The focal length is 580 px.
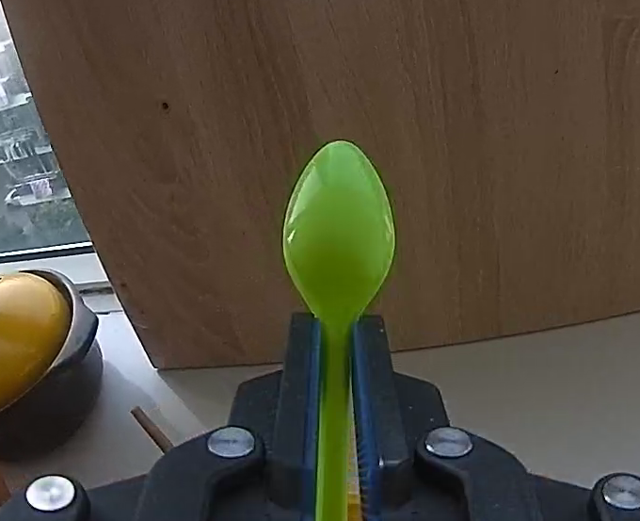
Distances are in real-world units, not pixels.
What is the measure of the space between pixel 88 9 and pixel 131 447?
29.9 cm

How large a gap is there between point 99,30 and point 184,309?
0.202 m

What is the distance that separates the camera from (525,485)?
0.074m

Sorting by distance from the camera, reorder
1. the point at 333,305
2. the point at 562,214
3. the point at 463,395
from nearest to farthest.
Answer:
the point at 333,305
the point at 562,214
the point at 463,395

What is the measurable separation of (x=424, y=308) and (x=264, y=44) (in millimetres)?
201

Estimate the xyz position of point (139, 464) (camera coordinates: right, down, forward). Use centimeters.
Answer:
(-12.7, 14.8, 38.4)

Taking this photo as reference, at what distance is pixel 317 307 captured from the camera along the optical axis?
0.127 meters

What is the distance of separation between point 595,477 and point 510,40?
0.254 metres

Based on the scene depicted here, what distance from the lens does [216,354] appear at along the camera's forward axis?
0.432 meters

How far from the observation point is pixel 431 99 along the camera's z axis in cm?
30.2

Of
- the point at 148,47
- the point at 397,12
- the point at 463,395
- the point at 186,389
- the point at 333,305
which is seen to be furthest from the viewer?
the point at 186,389

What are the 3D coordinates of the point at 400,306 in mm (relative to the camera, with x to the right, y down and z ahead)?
(54, 32, 387)

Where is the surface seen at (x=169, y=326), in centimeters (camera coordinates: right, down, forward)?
(-11.1, 5.1, 42.0)

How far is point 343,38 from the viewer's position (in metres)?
0.287

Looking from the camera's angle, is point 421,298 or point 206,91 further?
point 421,298

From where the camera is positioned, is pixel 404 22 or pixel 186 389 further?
pixel 186 389

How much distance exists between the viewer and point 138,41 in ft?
0.979

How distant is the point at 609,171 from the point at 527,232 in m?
0.064

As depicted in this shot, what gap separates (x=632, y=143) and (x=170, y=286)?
1.040 ft

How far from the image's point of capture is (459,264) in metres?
0.363

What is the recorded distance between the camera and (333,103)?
1.013 ft

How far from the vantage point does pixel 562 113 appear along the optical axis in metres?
0.298
